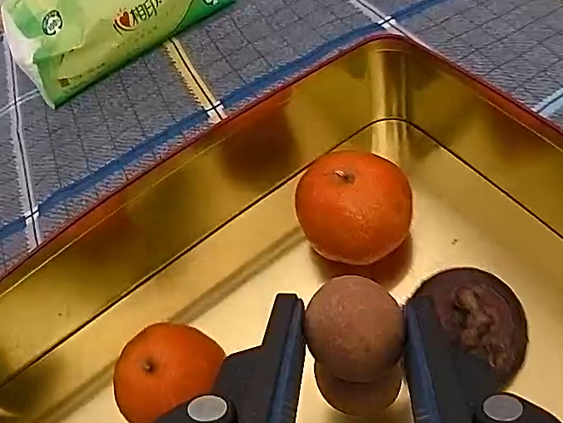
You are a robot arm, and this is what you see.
grip width for the small brown fruit @ (x=354, y=319) = 24mm
farther from viewpoint the dark dried fruit @ (x=479, y=311) vs the orange @ (x=354, y=198) = the orange
